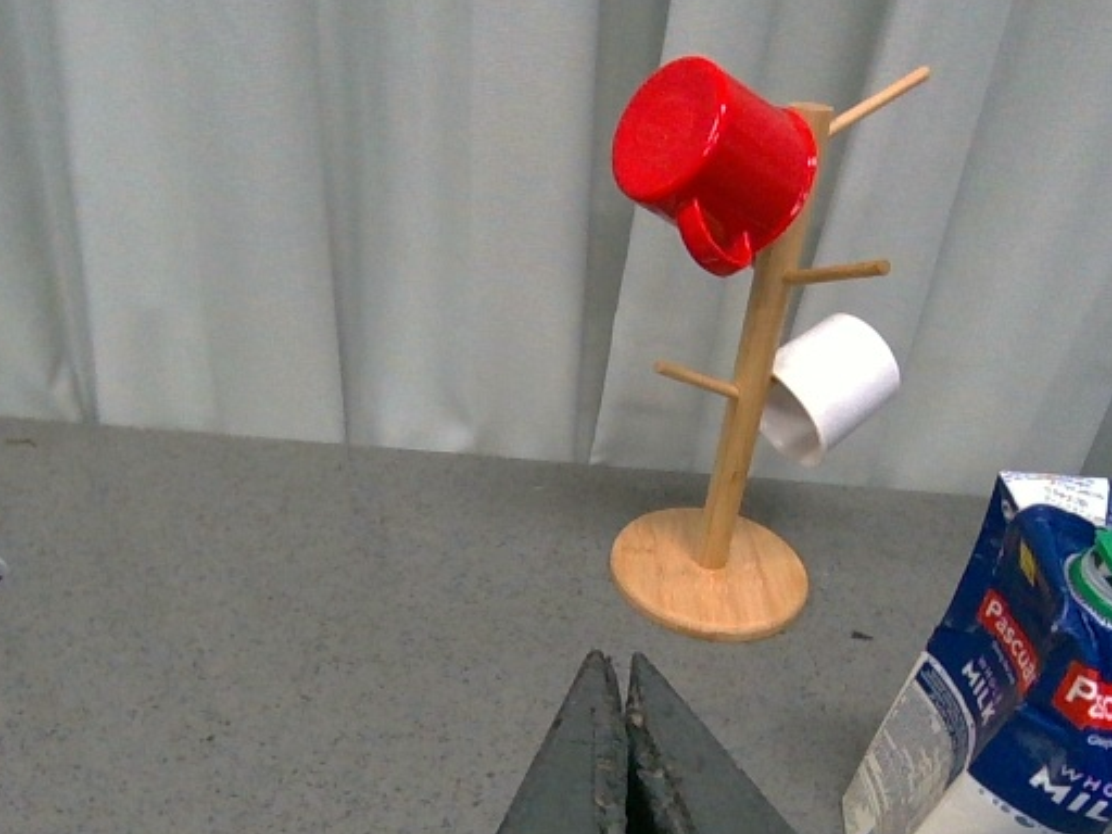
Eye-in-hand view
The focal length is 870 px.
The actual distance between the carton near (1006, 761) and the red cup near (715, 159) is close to 26 cm.
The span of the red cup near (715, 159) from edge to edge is 6 cm.
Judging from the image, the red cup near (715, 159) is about 9 cm long.
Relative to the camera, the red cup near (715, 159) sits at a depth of 37 cm.
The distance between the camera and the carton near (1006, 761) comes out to 30 cm.
